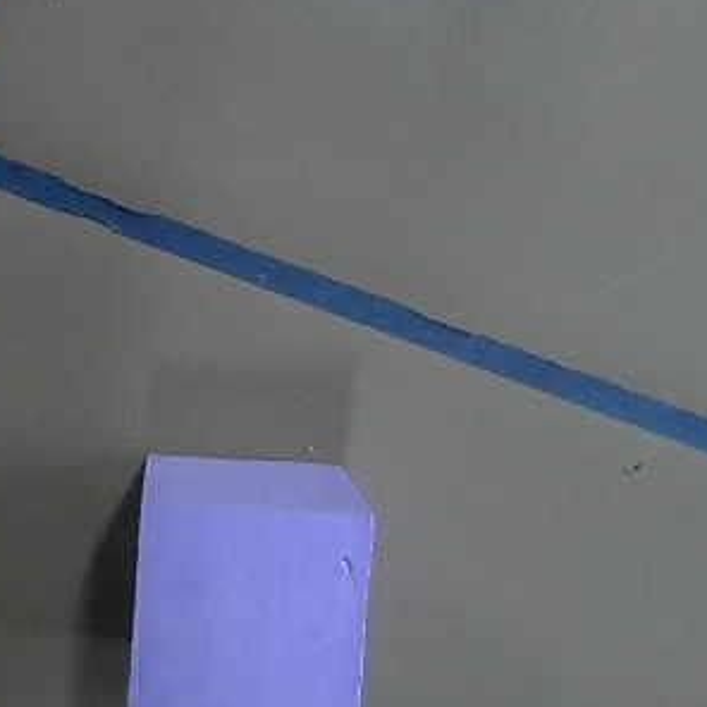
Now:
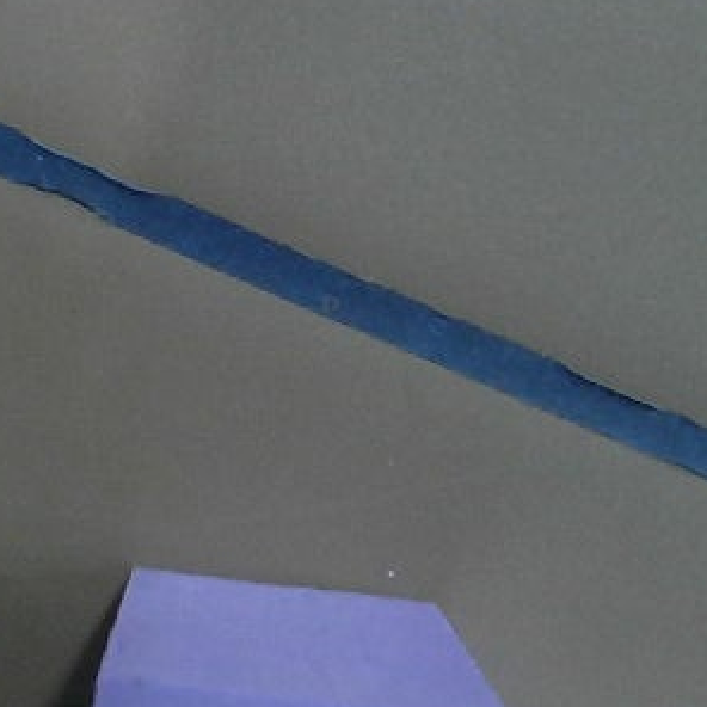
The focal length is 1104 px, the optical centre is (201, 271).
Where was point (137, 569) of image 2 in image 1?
[151, 454]
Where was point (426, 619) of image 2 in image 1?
[332, 473]
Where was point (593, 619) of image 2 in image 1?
[439, 468]
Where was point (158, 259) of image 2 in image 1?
[153, 256]
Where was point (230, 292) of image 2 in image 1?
[200, 275]
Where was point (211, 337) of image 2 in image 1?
[190, 305]
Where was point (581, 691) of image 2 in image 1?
[433, 513]
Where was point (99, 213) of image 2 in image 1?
[113, 228]
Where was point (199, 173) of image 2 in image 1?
[176, 199]
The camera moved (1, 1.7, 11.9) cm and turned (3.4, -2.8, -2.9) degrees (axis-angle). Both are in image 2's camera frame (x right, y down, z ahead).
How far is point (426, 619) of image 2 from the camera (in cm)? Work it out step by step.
In image 1: (332, 473)
Lens distortion: small
Corrected for the turn = (332, 473) rotated by (-3.4, 2.8, 2.9) degrees = (377, 551)
Shift in y = 551 − 619 = -68 px
Pixels from centre = 551 − 271 = 280 px
Depth = (focal length × move down − pixels from centre × move ahead) / shift = (1104 × 1.7 − 280 × 11.9) / (-68) = (1876.8 − 3332) / (-68) = -1455.2 / (-68) = 21.4 cm
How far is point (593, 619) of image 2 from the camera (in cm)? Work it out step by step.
In image 1: (439, 468)
Lens distortion: small
Corrected for the turn = (439, 468) rotated by (-3.4, 2.8, 2.9) degrees = (487, 553)
Shift in x = 487 − 593 = -106 px
Pixels from centre = 487 − 201 = 286 px
Depth = (focal length × move right − pixels from centre × move ahead) / shift = (1104 × 1 − 286 × 11.9) / (-106) = (1104 − 3403.4) / (-106) = -2299.4 / (-106) = 21.7 cm
